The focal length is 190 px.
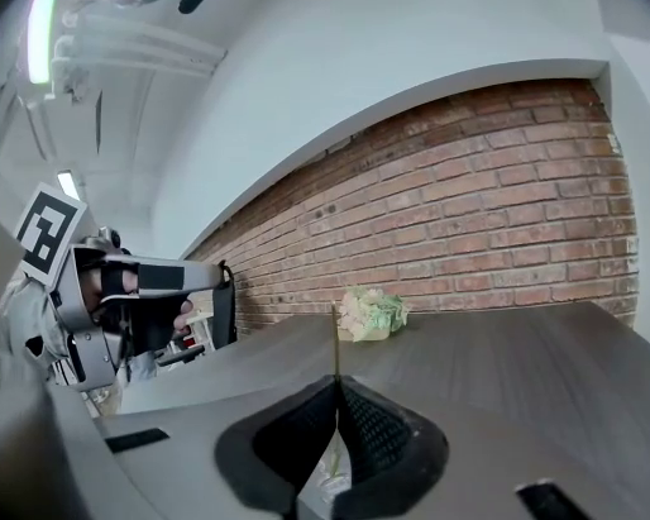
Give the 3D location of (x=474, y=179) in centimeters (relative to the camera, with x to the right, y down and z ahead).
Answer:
(42.9, -25.0, 44.8)

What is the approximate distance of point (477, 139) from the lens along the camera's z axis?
0.424m

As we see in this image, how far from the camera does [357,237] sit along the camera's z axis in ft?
2.323

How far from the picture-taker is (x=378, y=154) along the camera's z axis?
24.49 inches

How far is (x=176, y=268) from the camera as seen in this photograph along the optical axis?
0.461ft

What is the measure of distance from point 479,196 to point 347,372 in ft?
1.944

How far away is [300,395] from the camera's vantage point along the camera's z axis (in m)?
0.080

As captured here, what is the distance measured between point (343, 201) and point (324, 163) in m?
0.193

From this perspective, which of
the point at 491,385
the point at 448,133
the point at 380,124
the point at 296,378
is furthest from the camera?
the point at 380,124

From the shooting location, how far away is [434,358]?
0.313m

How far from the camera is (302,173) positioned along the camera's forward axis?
839 millimetres

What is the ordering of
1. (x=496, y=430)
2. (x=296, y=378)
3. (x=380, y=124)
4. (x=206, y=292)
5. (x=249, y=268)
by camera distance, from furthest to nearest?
(x=206, y=292) > (x=249, y=268) > (x=380, y=124) > (x=296, y=378) > (x=496, y=430)

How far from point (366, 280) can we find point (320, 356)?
0.344 m

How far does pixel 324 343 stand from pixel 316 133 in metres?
0.686

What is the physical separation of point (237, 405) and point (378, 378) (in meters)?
0.283

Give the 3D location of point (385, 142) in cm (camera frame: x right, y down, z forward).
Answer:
(19.9, -41.5, 60.1)

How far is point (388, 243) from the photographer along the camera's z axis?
634mm

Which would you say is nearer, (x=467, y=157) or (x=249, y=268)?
(x=467, y=157)

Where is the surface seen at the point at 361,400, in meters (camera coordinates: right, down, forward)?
(0.017, 0.069, 0.078)

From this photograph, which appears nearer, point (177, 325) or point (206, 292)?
point (177, 325)

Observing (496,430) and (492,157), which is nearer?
(496,430)

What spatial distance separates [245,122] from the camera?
2.844 ft

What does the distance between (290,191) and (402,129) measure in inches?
21.76
